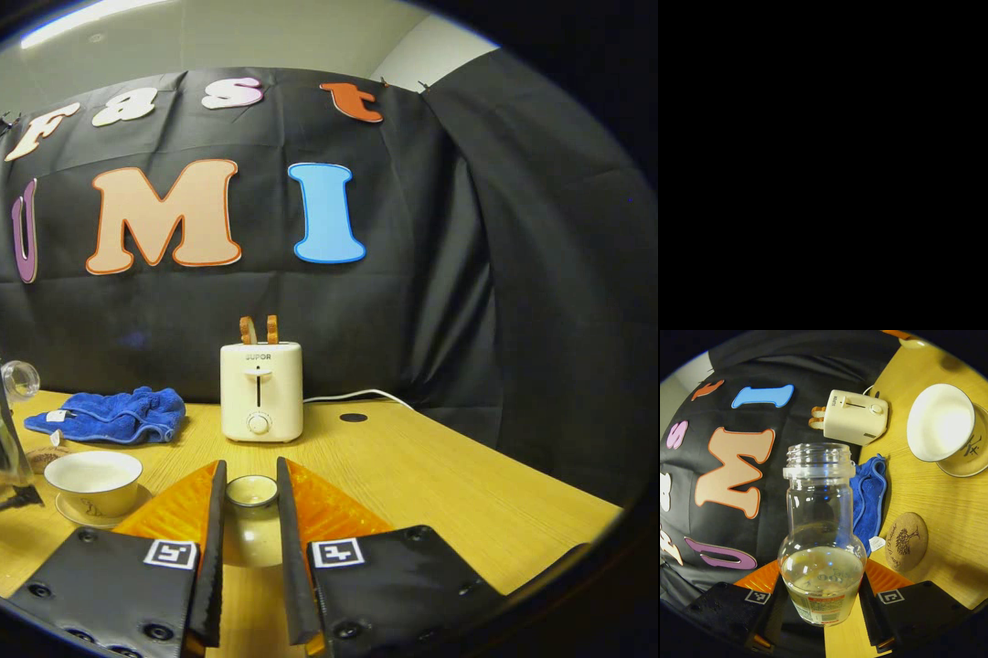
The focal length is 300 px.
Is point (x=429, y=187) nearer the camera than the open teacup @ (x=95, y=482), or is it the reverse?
The open teacup @ (x=95, y=482) is nearer.
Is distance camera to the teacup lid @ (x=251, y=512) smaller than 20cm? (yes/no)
yes
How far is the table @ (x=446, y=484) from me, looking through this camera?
Roughly 27.6cm from the viewpoint.
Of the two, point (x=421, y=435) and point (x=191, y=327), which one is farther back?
That would be point (x=191, y=327).
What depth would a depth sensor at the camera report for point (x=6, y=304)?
44.2cm, roughly.
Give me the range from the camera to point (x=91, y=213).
It's roughly 51.9cm from the lens.
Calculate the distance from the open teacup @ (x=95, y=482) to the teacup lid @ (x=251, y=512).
Close to 16.3cm.
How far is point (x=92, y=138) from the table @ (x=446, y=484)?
123.8cm
